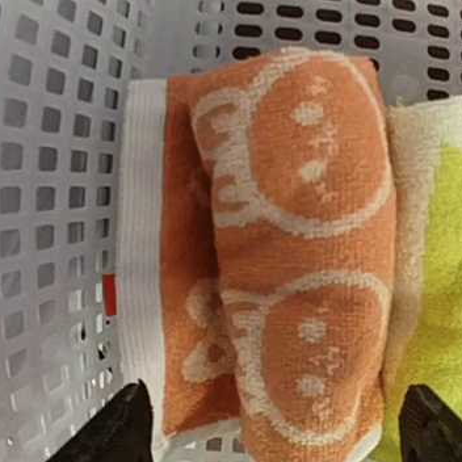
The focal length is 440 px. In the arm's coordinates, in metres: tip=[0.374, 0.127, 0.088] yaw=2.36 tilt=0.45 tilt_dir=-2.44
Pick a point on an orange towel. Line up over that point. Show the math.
Orange towel: at (290, 121)
Going straight down, the gripper lands at: (273, 386)
Offset right in the image: about 0.004 m
Offset up in the image: about 0.069 m
Image right, in the arm's axes = (cos(yaw), sin(yaw)) = (cos(2.36), sin(2.36)) = (-0.710, 0.704)
Image up, in the arm's axes = (-sin(yaw), cos(yaw)) = (-0.704, -0.710)
Move = offset right * image right + offset up * image up = 0.004 * (-0.710, 0.704) + 0.069 * (-0.704, -0.710) = (-0.051, -0.046) m
New position = tip + move = (0.374, 0.127) + (-0.051, -0.046) = (0.323, 0.081) m
Distance to move = sqrt((-0.051)^2 + (-0.046)^2) = 0.069 m
Lined up to begin with (within 0.02 m)? 0.069 >= 0.02, so no
